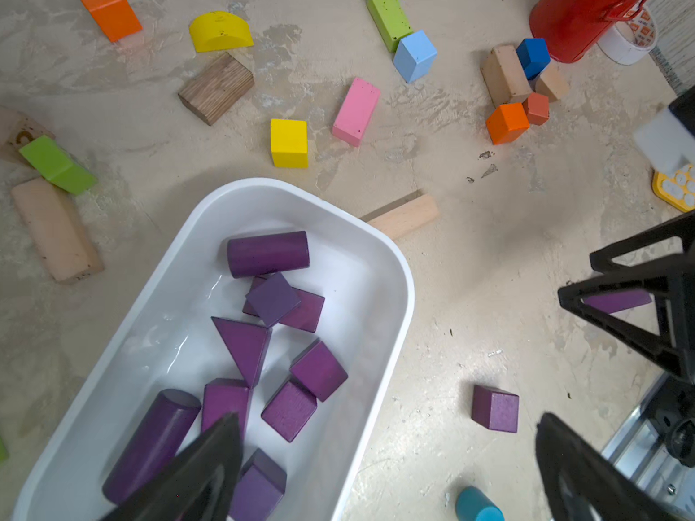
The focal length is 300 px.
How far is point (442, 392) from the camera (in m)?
0.28
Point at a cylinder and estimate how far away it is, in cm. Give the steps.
Position in the image: (262, 255)
Endpoints: (265, 235), (270, 272)
Span in the image = √((270 − 265)² + (272 − 235)²) = 37 px
Actual span ≈ 2.8 cm
Distance = focal length × actual span / span in the image = 300 × 2.8 / 37 = 22.7 cm
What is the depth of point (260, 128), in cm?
28.0
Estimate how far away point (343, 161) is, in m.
0.29
